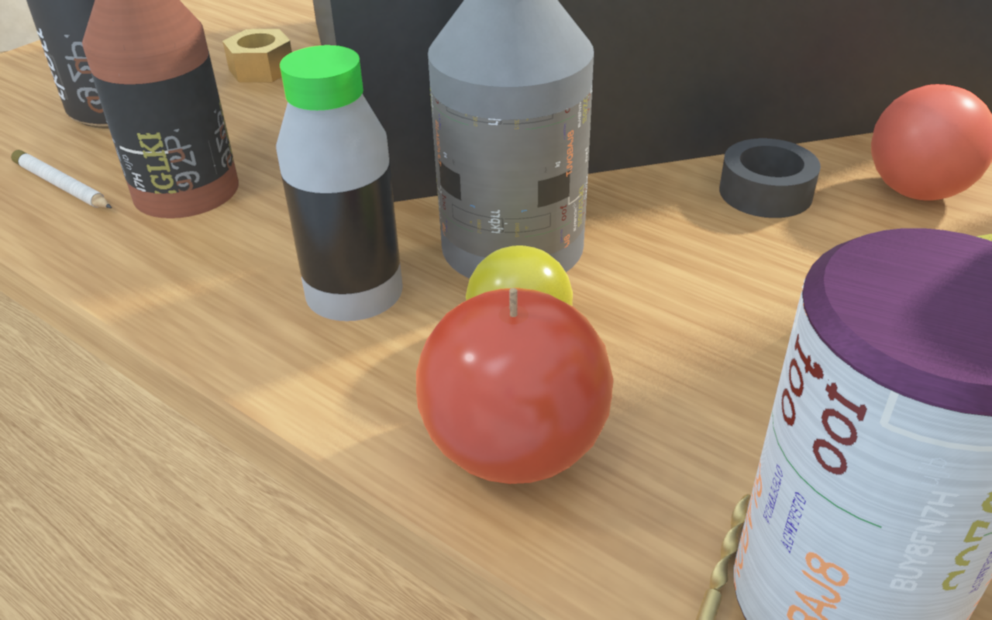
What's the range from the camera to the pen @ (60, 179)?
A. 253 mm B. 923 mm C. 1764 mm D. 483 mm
D.
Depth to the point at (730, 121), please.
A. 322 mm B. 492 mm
B.
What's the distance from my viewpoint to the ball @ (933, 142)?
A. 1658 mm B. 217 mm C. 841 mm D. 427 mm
D.
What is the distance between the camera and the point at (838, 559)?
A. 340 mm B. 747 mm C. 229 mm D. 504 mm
C.
